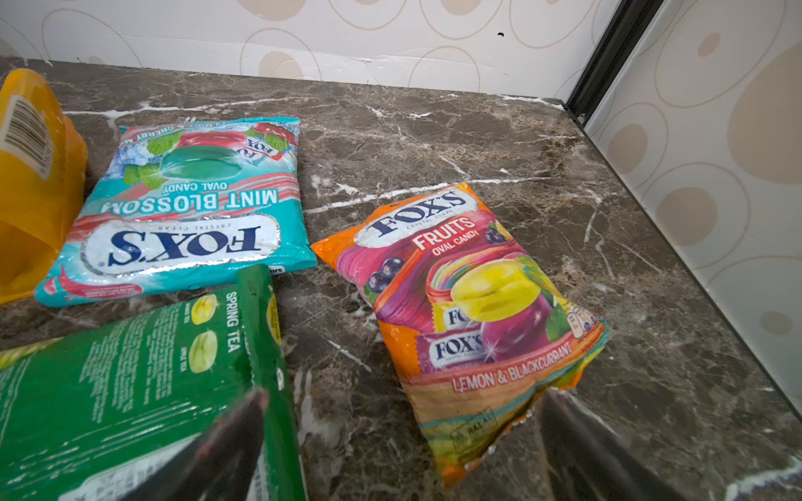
> What forward distance along the gripper's pointing direction separates the fingertips from the orange-topped packet at pixel (486, 335)? Answer in a sentence.
Depth-wise, along the approach, the orange-topped packet at pixel (486, 335) lies in front of the fingers by 4.0 centimetres.
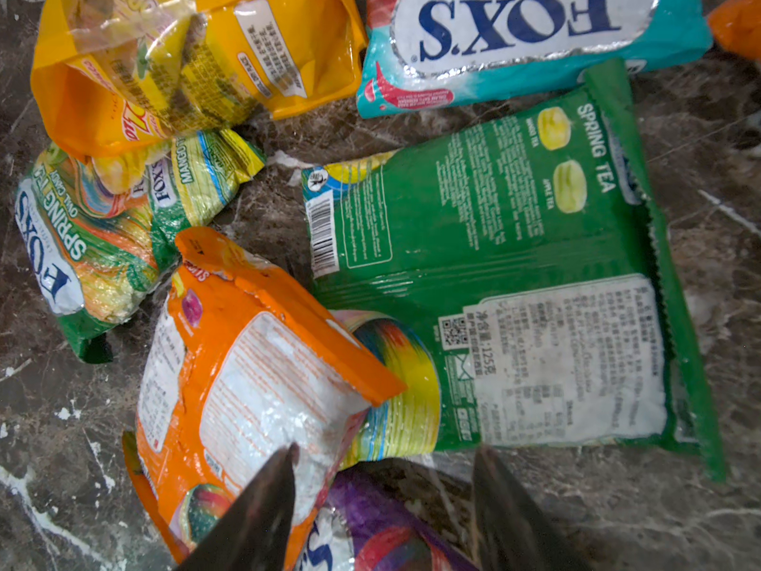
> What forward distance along the gripper's pointing direction separates the fingertips from the yellow packet at pixel (147, 72)? Answer in a sentence.
Depth-wise, along the approach, the yellow packet at pixel (147, 72) lies in front of the fingers by 9.4 centimetres.
